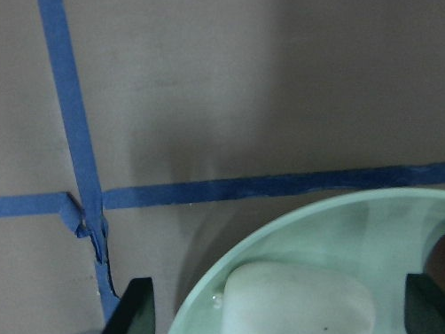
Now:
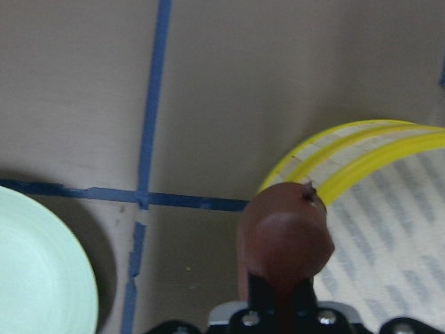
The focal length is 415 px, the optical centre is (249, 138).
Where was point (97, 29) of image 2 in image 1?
out of view
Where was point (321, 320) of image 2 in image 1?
on the gripper
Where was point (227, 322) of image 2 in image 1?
on the gripper
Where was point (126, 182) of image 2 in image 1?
out of view
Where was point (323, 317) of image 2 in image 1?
on the gripper
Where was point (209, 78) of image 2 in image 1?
out of view
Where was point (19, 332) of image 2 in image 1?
out of view
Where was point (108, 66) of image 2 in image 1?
out of view
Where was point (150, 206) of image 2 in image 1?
out of view
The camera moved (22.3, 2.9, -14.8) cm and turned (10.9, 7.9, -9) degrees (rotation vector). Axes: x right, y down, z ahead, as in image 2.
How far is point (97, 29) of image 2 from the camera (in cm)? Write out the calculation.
Match in image 1: out of view, so can't triangulate
Depth ≈ 33.1 cm
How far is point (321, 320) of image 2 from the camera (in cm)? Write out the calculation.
Match in image 1: it moves with the camera, so can't triangulate
Depth ≈ 11.9 cm
